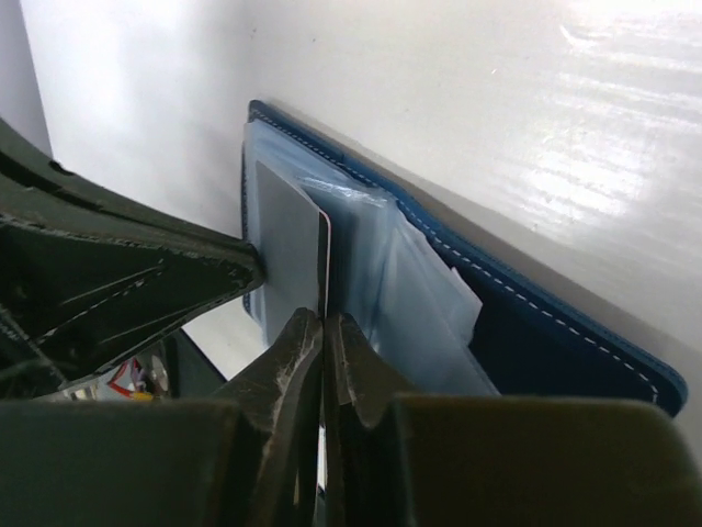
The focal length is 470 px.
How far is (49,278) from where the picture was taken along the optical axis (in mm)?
154

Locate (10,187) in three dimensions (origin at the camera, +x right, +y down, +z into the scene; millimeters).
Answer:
(-105, -24, 140)

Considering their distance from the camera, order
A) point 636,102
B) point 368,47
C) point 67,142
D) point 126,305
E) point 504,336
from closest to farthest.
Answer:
point 636,102 < point 504,336 < point 368,47 < point 126,305 < point 67,142

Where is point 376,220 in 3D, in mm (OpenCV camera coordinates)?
(7, -12, 133)

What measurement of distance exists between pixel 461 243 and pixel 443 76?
1.64 inches

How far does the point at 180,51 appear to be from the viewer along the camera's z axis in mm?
222

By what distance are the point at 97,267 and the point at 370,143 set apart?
10.1 cm

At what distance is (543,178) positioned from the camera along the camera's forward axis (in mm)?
106

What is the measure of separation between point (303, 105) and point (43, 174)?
92 millimetres

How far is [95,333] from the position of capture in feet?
0.558

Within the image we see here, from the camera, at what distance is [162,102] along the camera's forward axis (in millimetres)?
253

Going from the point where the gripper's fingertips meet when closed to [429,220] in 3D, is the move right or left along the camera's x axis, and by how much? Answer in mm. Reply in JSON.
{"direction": "right", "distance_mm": 29}

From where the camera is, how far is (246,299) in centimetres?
22.3

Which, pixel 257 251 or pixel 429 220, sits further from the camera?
pixel 257 251

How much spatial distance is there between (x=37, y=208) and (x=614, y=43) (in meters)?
0.158

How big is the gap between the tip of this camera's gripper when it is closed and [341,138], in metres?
0.058

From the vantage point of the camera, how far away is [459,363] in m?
0.119

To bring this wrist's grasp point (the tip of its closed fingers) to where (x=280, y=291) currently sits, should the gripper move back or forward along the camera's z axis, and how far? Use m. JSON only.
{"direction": "forward", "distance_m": 0.028}

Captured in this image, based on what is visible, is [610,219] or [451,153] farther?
[451,153]

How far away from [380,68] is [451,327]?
2.91 inches

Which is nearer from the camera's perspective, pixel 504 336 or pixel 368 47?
pixel 504 336

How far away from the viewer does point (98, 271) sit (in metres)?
0.159

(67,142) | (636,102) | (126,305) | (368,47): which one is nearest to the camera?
(636,102)

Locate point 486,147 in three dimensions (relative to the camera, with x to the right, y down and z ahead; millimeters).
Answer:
(32, -28, 114)

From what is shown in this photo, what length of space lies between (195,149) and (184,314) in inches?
3.84

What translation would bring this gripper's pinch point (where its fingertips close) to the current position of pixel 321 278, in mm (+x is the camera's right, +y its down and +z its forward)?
(-1, -13, -3)

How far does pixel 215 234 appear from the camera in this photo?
183 mm
